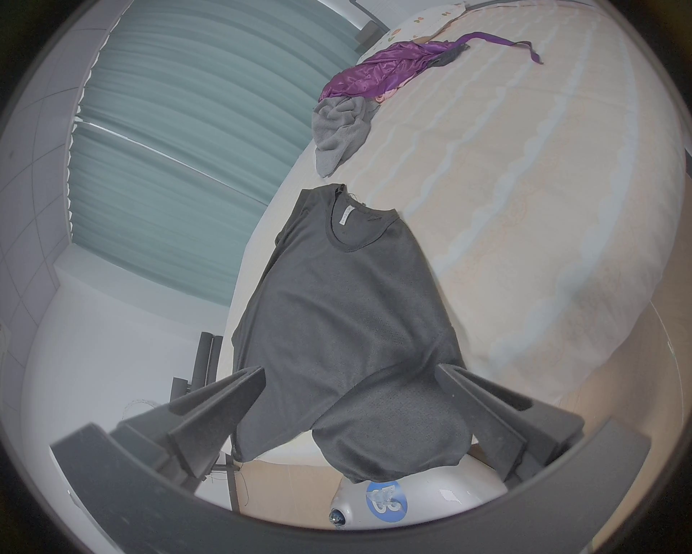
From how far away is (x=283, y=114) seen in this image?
1.132 metres

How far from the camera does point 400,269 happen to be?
16.5cm

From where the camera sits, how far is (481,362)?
0.093m

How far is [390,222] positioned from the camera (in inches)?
7.50

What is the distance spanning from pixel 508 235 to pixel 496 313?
0.055 m

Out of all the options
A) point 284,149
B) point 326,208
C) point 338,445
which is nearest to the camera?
point 338,445

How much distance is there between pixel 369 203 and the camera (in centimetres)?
24.6

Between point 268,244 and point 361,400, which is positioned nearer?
point 361,400

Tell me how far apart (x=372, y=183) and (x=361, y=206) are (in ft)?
0.146

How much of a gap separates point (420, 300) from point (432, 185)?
0.398 ft

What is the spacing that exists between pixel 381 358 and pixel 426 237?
0.373ft

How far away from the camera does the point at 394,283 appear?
16.5 centimetres

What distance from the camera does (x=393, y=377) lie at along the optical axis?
0.133m

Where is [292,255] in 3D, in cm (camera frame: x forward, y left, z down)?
(39.7, 11.5, -4.7)

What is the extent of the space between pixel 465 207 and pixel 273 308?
0.369m

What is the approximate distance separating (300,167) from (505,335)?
39.06 inches

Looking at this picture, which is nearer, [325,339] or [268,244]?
[325,339]

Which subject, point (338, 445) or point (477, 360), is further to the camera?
point (338, 445)

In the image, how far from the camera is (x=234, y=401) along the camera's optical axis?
0.061m

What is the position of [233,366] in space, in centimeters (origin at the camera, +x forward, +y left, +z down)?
(49.7, 35.1, 28.1)

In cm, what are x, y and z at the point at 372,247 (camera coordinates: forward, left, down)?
(20.5, -2.9, -3.3)

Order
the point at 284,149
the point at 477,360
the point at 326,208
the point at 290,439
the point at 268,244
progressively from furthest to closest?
the point at 284,149 → the point at 268,244 → the point at 326,208 → the point at 290,439 → the point at 477,360

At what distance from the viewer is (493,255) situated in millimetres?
108
